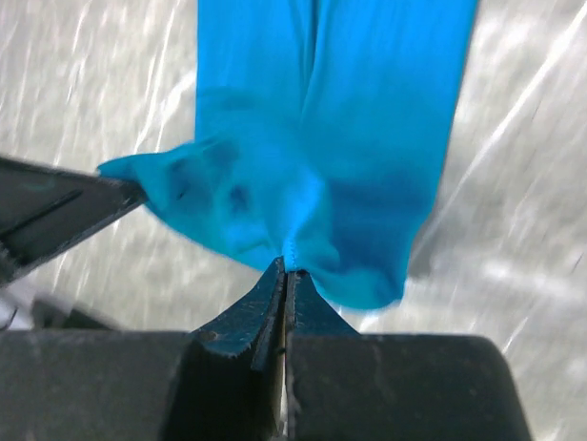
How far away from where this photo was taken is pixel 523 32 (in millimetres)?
204

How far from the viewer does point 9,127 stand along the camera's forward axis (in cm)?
51.3

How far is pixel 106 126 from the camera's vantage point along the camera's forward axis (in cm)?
40.5

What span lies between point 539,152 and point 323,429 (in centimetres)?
23.1

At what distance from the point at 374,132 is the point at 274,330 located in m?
0.20

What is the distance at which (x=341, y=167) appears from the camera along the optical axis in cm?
26.3

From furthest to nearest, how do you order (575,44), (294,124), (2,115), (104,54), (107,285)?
(2,115) → (107,285) → (104,54) → (294,124) → (575,44)

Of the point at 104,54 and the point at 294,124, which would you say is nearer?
the point at 294,124

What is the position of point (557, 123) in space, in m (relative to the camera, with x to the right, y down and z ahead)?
(0.146, -0.053, 0.201)

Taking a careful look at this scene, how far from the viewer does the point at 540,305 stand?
21.6cm

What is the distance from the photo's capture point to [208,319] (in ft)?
1.18

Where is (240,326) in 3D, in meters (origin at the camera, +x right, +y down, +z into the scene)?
(-0.011, 0.023, 0.081)

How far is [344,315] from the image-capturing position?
28.4 cm

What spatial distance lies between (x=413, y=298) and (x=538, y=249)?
0.270 feet

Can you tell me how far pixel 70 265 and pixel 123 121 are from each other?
0.21m

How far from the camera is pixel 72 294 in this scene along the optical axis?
19.01 inches

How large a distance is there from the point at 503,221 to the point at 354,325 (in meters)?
0.13

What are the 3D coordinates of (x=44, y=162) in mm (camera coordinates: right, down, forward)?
(-317, -73, 479)

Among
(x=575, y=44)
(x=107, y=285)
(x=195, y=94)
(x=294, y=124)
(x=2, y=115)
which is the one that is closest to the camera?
(x=575, y=44)

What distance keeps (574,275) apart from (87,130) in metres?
0.47

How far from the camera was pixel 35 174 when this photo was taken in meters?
0.21

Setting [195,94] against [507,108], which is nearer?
[507,108]

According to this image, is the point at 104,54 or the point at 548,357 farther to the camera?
the point at 104,54
